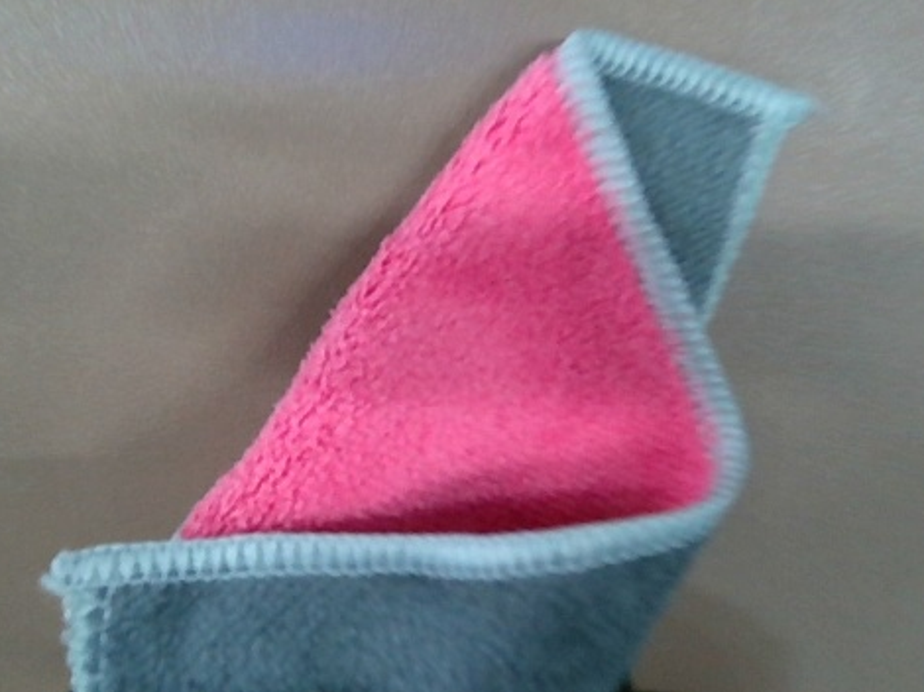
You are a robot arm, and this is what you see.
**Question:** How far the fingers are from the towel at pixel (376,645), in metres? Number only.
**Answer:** 0.063

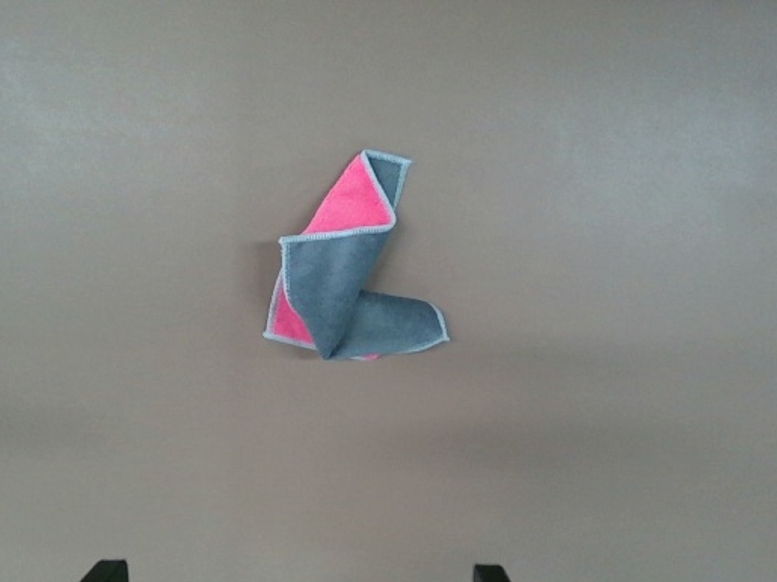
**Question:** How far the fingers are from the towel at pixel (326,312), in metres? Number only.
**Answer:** 0.361

